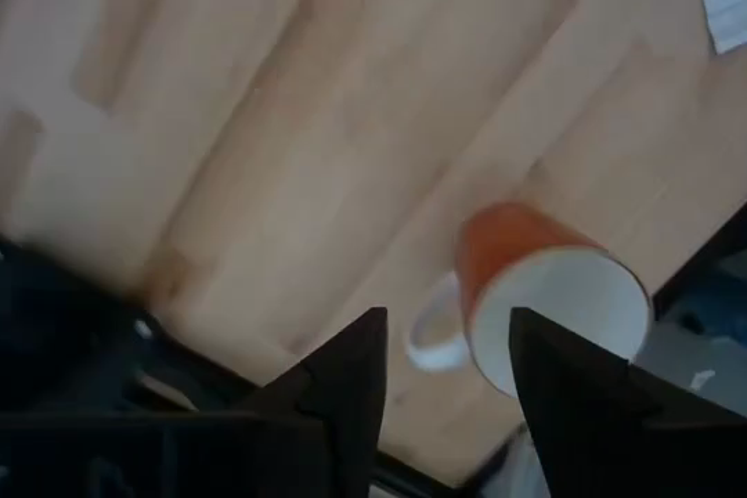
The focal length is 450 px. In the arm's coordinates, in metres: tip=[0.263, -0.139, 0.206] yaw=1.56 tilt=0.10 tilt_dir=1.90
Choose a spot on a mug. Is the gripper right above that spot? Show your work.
Mug: at (530, 264)
Going straight down, the gripper lands at: (399, 184)
Gap right in the image ≈ 0.057 m
Gap up in the image ≈ -0.021 m
Image right, in the arm's axes = (cos(yaw), sin(yaw)) = (cos(1.56), sin(1.56)) = (0.011, 1.000)
Image up, in the arm's axes = (-sin(yaw), cos(yaw)) = (-1.000, 0.011)
Move = gap right × image right + gap up × image up = 0.057 × (0.011, 1.000) + (-0.021) × (-1.000, 0.011) = (0.022, 0.057) m
Target = tip + move = (0.263, -0.139) + (0.022, 0.057) = (0.285, -0.082) m
Distance to move = √(0.022² + 0.057²) = 0.061 m
Lined up (within 0.02 m)? 0.061 ≥ 0.02, so no
